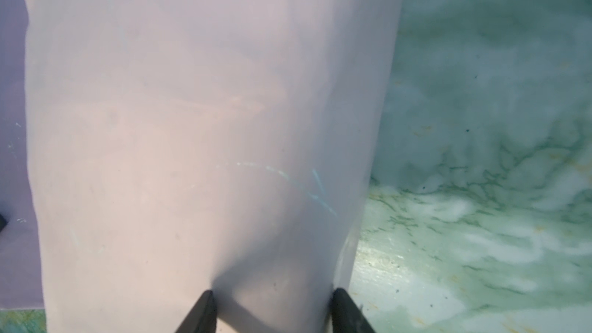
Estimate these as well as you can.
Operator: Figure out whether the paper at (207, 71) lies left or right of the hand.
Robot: left
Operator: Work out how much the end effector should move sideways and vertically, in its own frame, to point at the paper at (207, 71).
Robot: 0.018 m left; 0.077 m up
